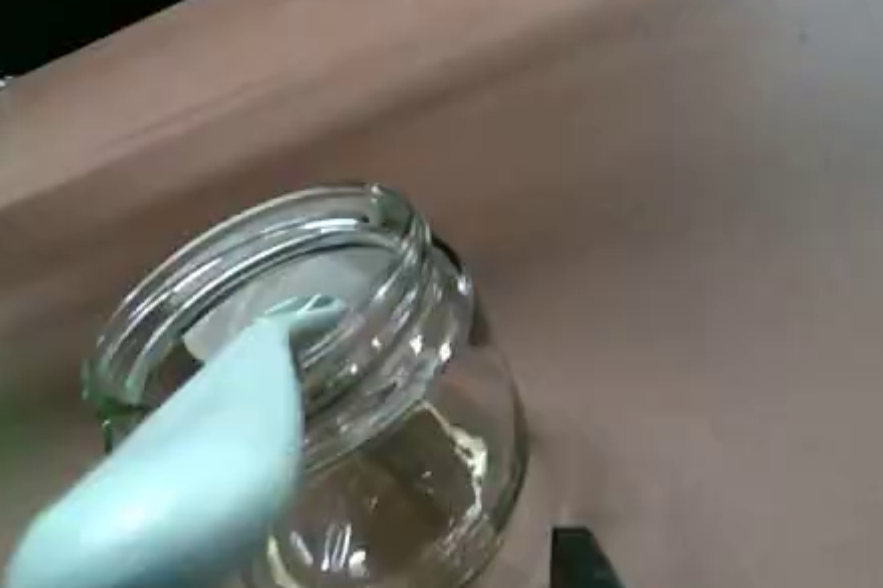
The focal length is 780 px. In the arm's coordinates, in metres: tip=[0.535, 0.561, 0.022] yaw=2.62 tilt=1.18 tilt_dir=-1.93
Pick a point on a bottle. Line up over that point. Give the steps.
Bottle: at (312, 414)
Where the gripper would land: (341, 557)
Error right in the picture ≈ 0.012 m, ignoring height (the point only appears left of the landing spot because of the viewpoint)
Error up in the picture ≈ -0.006 m, ignoring height (the point only appears above the landing spot because of the viewpoint)
Picture right, in the arm's axes = (cos(yaw), sin(yaw)) = (cos(2.62), sin(2.62)) = (-0.867, 0.498)
Picture up, in the arm's axes = (-sin(yaw), cos(yaw)) = (-0.498, -0.867)
Move = error right * picture right + error up * picture up = 0.012 * (-0.867, 0.498) + (-0.006) * (-0.498, -0.867) = (-0.007, 0.011) m
New position = tip + move = (0.535, 0.561) + (-0.007, 0.011) = (0.528, 0.572) m
Length of the move = sqrt((-0.007)^2 + 0.011^2) = 0.013 m
Lined up before moving (within 0.02 m)? 0.013 < 0.02, so yes
